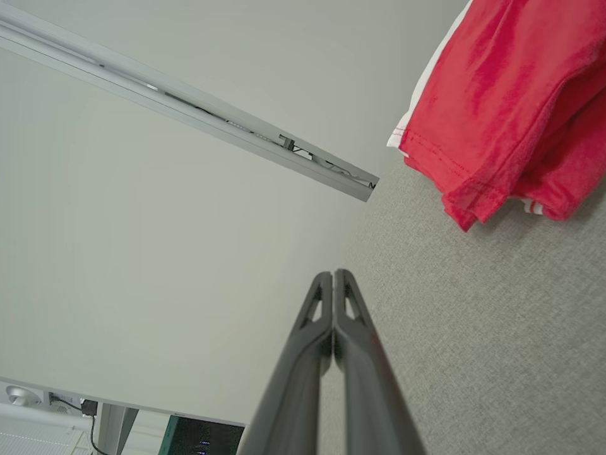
| point (487, 320) depth value (inches) | 6.7 |
| measured depth of point (254, 343) (inches) | 36.7 |
| point (258, 354) camera range (inches) | 37.3 |
| depth at point (461, 349) (inches) | 7.1 |
| point (516, 59)–point (254, 343) distance (inches) | 36.3 |
| point (552, 307) distance from lens (inches) | 5.5 |
| more distant: point (516, 59) or point (47, 265) | point (47, 265) |
| spatial distance point (552, 307) to point (47, 265) (inches) | 40.2 |
